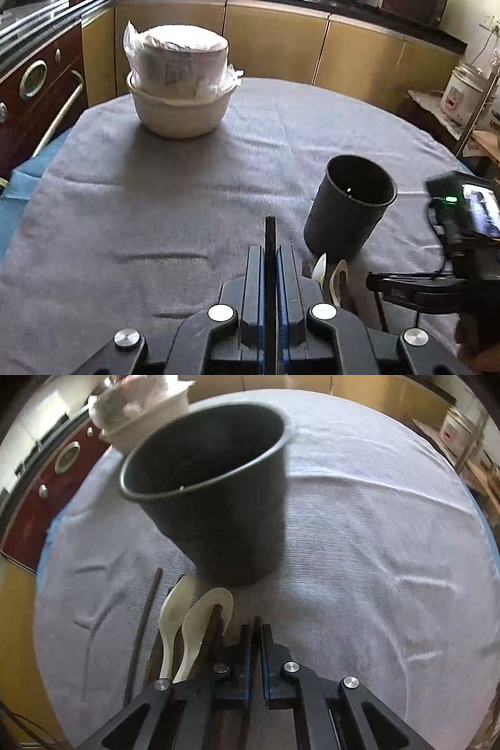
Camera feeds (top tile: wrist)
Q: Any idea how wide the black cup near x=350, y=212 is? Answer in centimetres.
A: roughly 7.1 centimetres
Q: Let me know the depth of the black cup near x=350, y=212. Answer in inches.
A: roughly 11.1 inches
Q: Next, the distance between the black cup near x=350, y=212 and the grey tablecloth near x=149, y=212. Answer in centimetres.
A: roughly 22.9 centimetres
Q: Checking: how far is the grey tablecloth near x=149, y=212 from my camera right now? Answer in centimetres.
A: roughly 33.9 centimetres
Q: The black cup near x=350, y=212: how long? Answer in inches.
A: roughly 5.0 inches
